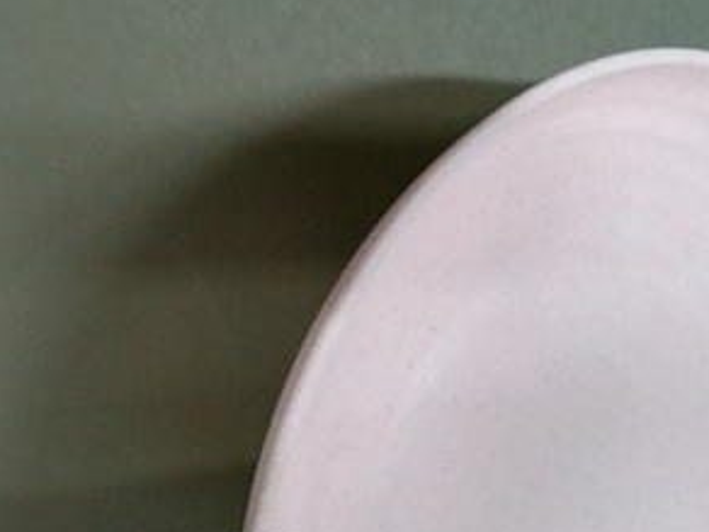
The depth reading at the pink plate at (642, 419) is 22 centimeters.
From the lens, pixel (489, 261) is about 19 centimeters away.
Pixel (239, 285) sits 20 centimeters from the camera.
